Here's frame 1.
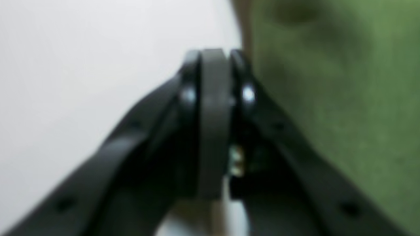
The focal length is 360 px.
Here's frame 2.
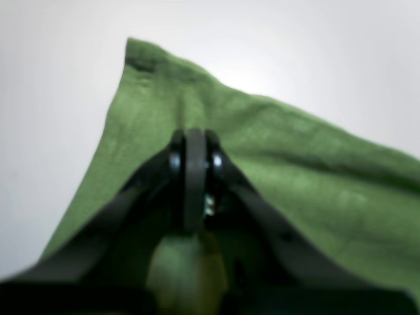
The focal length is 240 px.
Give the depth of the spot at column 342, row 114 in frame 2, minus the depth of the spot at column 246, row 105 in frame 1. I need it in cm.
4.6 centimetres

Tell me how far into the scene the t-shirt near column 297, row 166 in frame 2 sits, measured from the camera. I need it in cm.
13.8 centimetres

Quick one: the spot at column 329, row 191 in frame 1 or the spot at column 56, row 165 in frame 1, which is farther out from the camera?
The spot at column 56, row 165 in frame 1

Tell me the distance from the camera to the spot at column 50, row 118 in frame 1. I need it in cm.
12.4 centimetres

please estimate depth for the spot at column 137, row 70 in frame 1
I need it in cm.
12.7 centimetres

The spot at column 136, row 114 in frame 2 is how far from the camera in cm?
14.1 centimetres

